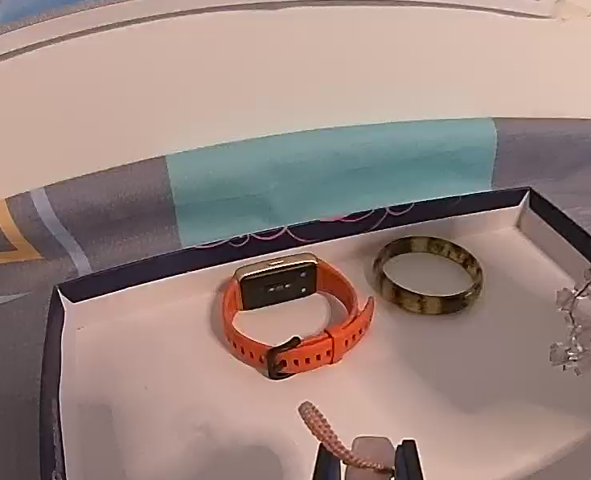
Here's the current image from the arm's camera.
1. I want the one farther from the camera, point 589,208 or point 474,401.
point 589,208
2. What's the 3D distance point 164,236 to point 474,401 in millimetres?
226
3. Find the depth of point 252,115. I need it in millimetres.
331
